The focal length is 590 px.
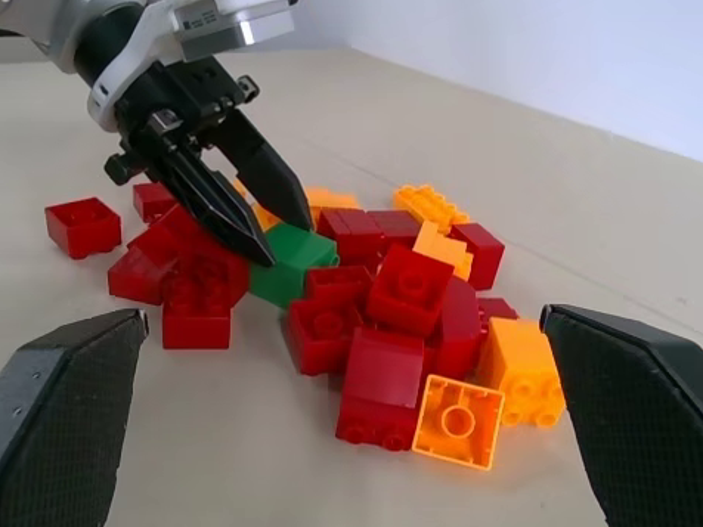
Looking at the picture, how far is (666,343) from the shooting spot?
78mm

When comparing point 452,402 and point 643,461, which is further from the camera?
point 452,402

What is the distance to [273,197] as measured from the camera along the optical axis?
31.4cm

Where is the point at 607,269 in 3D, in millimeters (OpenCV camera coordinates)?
(171, 4, 398)

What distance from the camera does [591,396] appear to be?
0.09 meters

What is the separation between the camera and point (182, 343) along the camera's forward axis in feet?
0.87

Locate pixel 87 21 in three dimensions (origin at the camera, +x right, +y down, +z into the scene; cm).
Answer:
(-12.3, -11.3, 26.9)

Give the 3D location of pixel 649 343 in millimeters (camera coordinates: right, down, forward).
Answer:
(39, 10, 77)

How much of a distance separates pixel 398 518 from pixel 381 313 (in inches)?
3.42

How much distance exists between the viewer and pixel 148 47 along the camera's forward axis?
24.9cm

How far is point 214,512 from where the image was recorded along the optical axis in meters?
0.19

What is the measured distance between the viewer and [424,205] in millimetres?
393

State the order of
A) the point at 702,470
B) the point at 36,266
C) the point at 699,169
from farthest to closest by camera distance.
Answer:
the point at 699,169
the point at 36,266
the point at 702,470

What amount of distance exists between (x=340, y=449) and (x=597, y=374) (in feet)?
0.52

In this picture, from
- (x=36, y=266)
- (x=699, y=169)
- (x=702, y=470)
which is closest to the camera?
(x=702, y=470)

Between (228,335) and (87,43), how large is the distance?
6.04 inches

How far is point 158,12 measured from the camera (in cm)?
24.0

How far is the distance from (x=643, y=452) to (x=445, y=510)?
0.15m

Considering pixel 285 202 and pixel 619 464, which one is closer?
pixel 619 464

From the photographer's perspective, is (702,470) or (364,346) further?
(364,346)

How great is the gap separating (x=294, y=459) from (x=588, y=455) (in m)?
0.15

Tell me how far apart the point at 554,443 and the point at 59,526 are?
0.22 meters

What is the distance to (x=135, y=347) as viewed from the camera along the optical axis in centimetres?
9.5
